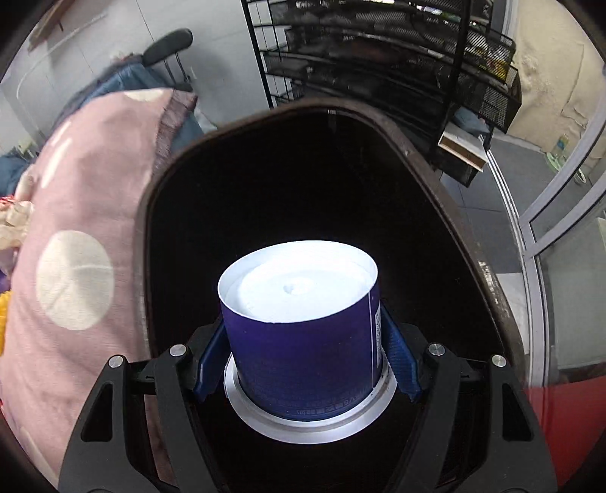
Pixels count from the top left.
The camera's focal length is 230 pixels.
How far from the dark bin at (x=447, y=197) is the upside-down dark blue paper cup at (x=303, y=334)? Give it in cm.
11.6 cm.
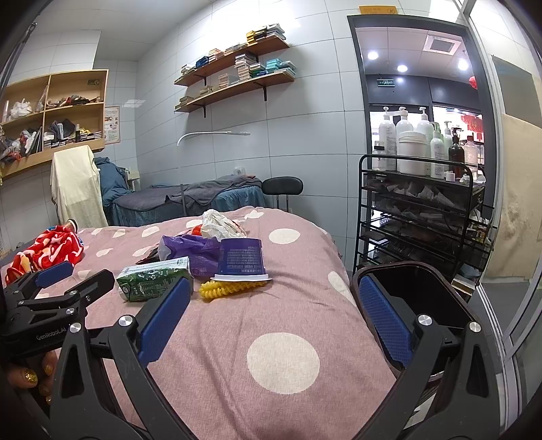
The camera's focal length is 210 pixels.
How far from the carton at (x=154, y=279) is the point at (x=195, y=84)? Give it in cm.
214.3 cm.
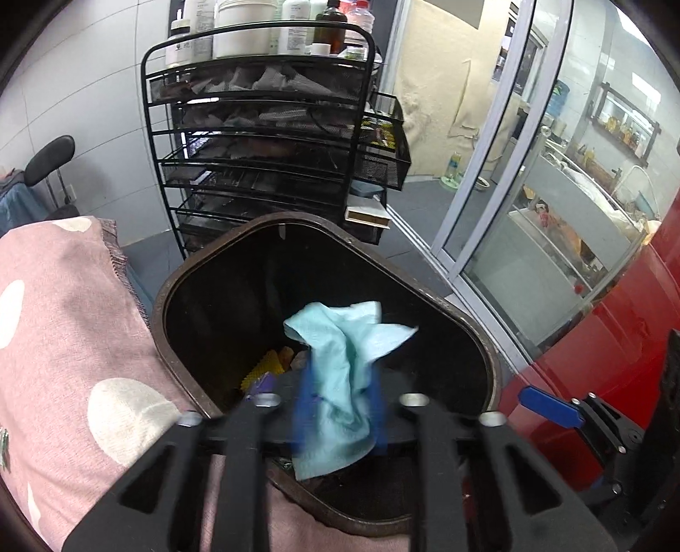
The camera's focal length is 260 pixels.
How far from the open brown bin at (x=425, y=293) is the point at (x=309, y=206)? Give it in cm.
36.0 cm.
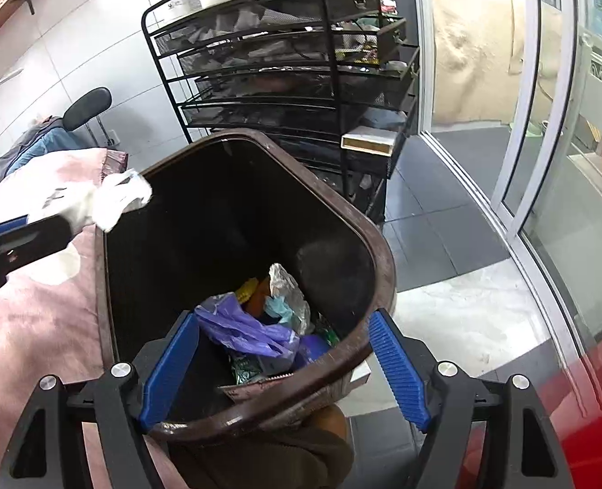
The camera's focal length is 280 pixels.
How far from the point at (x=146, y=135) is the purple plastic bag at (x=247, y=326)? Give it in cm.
125.1 cm.
